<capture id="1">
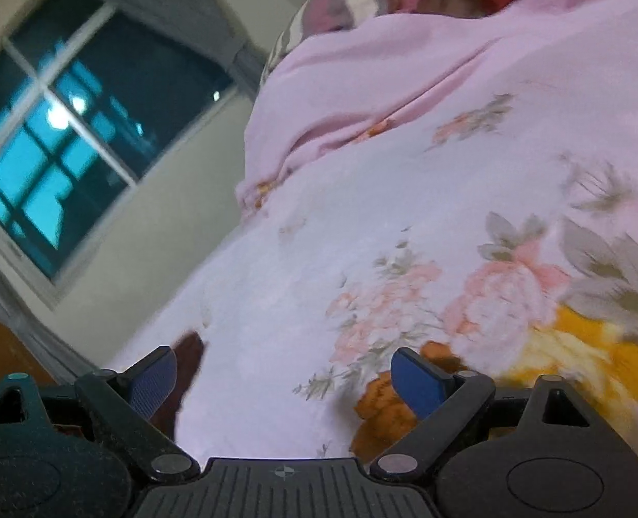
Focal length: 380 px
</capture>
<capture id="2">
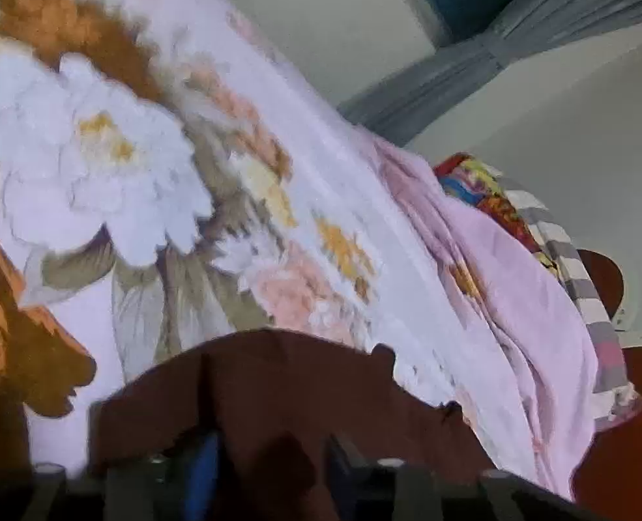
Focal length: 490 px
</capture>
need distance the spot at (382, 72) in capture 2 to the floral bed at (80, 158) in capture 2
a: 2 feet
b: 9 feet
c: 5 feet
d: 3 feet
c
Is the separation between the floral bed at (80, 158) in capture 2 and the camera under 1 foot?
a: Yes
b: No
a
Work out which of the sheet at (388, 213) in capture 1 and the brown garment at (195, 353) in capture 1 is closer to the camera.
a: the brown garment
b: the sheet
b
